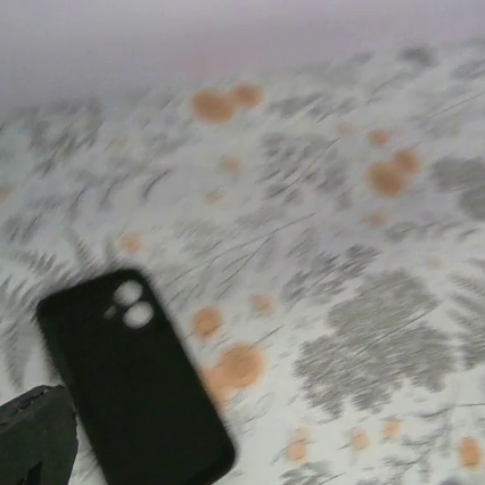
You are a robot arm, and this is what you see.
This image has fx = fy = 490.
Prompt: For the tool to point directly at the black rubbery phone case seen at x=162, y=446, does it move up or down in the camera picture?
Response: down

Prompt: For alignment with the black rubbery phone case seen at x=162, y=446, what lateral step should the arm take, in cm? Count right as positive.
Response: -8.6

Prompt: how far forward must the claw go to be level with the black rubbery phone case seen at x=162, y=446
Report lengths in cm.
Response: 14.3

